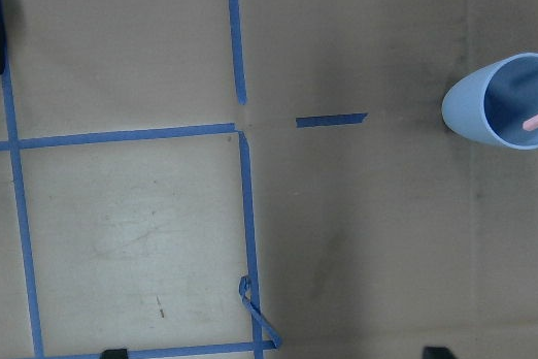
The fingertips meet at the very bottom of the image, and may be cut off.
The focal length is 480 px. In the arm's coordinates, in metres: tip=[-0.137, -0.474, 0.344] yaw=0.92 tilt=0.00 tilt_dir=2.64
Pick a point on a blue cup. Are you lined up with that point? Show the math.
Blue cup: at (496, 107)
Where the gripper would land: (252, 201)
Gap right in the image ≈ 0.248 m
Gap up in the image ≈ 0.097 m
Image right, in the arm's axes = (cos(yaw), sin(yaw)) = (cos(0.92), sin(0.92)) = (0.606, 0.796)
Image up, in the arm's axes = (-sin(yaw), cos(yaw)) = (-0.796, 0.606)
Move = gap right * image right + gap up * image up = 0.248 * (0.606, 0.796) + 0.097 * (-0.796, 0.606) = (0.073, 0.256) m
Goal = tip + move = (-0.137, -0.474) + (0.073, 0.256) = (-0.064, -0.218) m
Length of the move = sqrt(0.073^2 + 0.256^2) = 0.266 m
Lined up (within 0.02 m)? 0.266 >= 0.02, so no
